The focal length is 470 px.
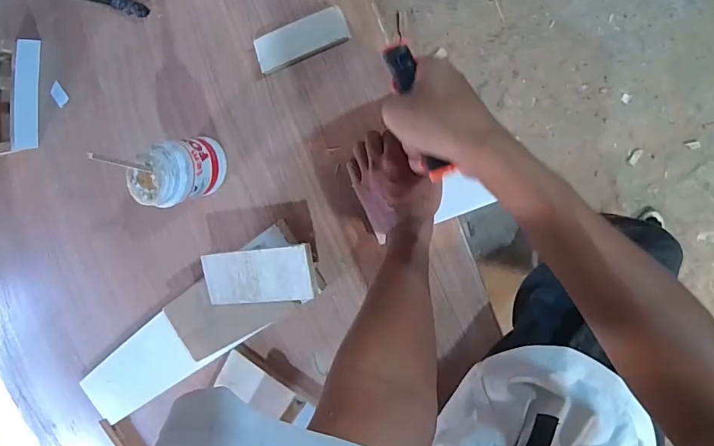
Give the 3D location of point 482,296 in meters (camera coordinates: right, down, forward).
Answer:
(0.158, 0.093, 0.577)

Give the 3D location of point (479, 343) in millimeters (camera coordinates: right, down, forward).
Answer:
(159, 158, 587)

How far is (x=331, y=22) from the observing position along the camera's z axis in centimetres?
53.8

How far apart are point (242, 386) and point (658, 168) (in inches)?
47.79

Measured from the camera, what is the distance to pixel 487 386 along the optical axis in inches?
17.64

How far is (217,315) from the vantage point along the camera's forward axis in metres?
0.63

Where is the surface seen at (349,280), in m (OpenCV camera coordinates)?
(-0.010, 0.074, 0.614)

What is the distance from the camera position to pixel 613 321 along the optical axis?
0.27 metres

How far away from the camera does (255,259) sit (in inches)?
22.84

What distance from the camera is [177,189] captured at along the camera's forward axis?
1.758 ft

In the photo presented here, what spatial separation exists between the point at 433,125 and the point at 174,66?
476 millimetres

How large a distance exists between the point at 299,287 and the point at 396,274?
0.661 feet

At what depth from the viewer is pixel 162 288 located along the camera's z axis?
69.7cm

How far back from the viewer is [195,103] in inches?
24.99

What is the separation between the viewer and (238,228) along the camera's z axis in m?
0.64
